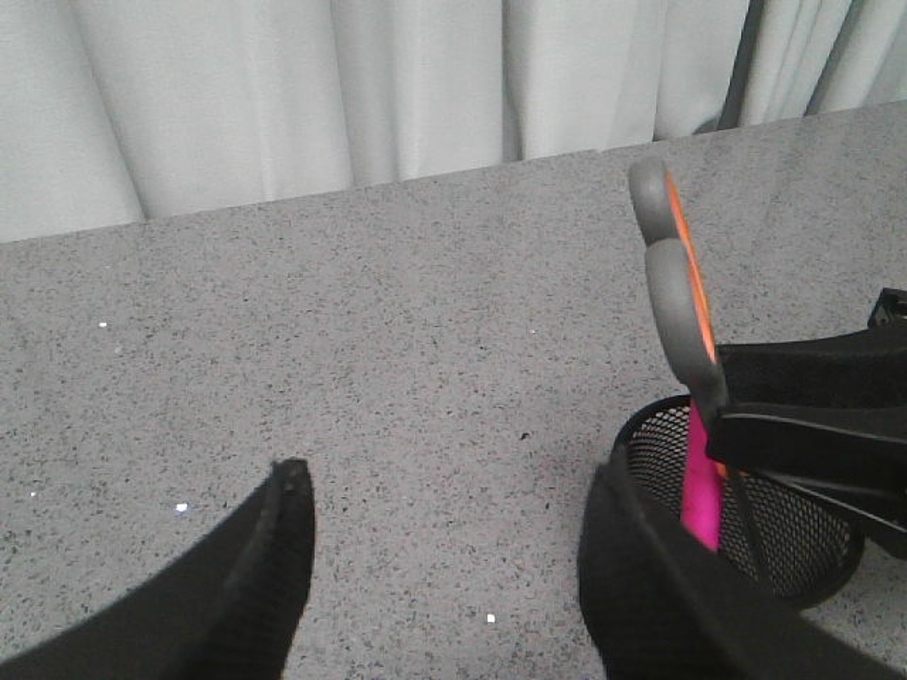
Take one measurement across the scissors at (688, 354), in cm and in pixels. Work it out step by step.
Actual span: about 12.6 cm
Opposite edges: (657, 157), (718, 540)
Span in pixels = sqrt((718 - 657)^2 + (540 - 157)^2) = 388 px
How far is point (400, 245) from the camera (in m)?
0.508
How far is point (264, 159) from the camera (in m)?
0.512
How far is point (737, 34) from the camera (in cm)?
63.6
